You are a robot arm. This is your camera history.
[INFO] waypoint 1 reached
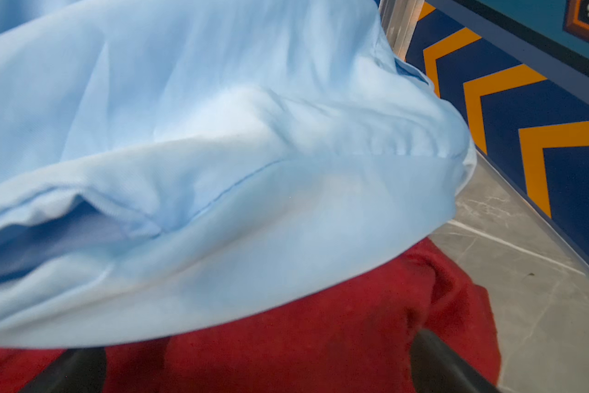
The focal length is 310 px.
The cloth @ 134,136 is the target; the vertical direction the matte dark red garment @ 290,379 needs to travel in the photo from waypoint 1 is up.
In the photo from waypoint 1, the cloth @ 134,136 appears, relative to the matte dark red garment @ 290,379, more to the left.
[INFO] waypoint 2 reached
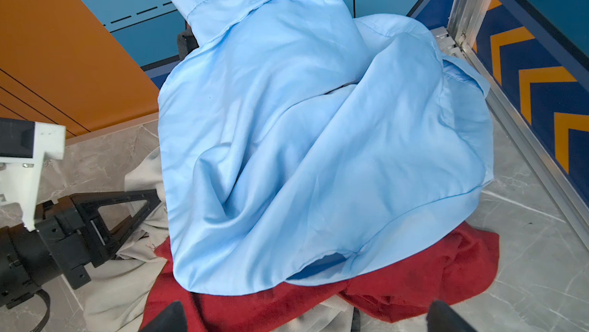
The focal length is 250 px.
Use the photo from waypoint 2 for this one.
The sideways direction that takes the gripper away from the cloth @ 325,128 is left.
